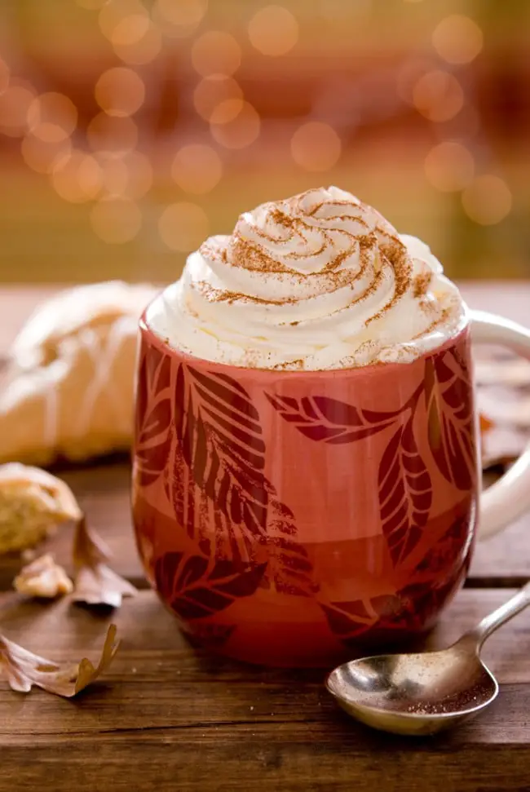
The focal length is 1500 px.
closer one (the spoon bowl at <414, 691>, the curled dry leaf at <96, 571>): spoon bowl
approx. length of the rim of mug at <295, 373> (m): 0.08
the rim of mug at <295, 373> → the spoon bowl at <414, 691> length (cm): 9
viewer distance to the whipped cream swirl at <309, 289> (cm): 37
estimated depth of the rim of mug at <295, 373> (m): 0.36
